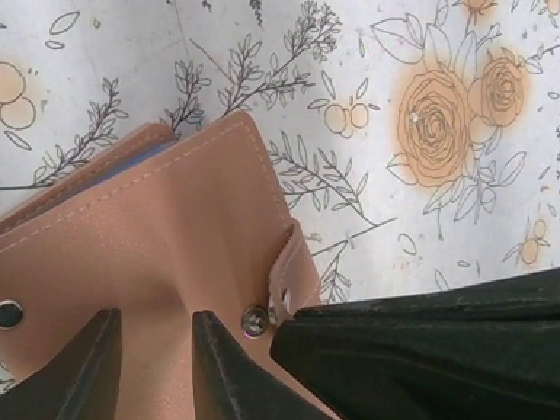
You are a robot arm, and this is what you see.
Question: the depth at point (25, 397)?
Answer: 84 mm

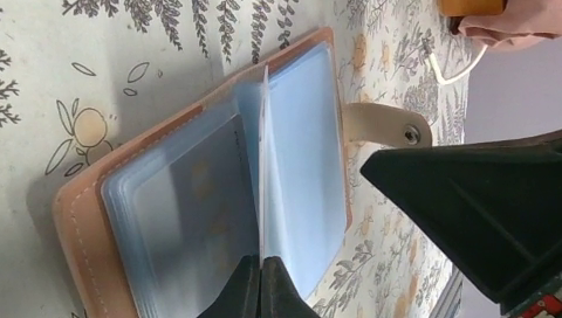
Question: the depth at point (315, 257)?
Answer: 217 mm

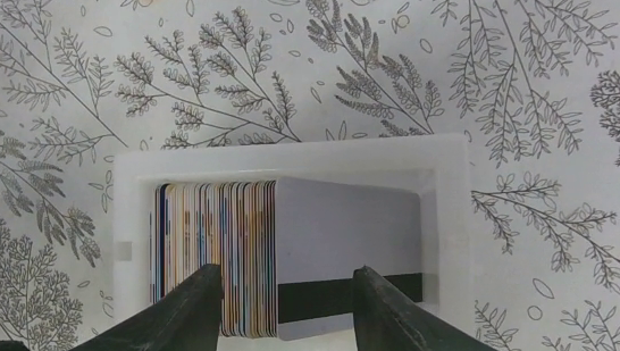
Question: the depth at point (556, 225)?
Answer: 219 mm

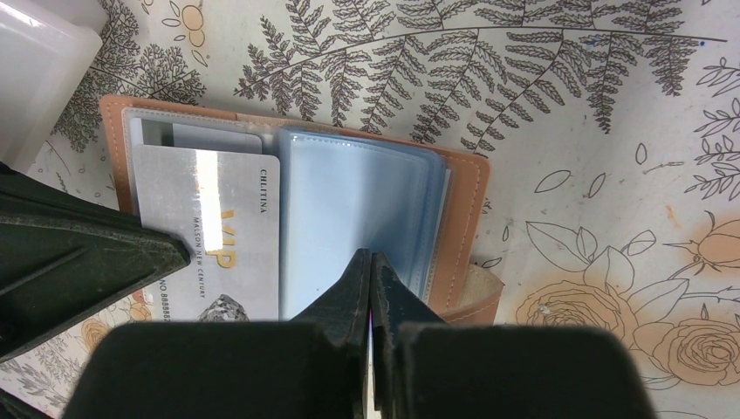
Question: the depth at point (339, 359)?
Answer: 44 mm

